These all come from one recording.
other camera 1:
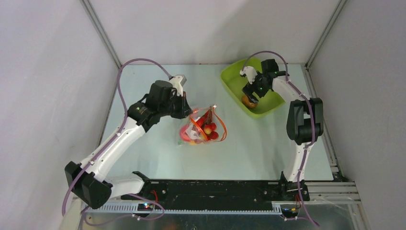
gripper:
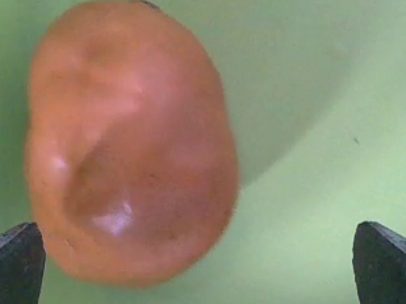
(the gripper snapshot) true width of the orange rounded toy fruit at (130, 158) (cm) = 6.1
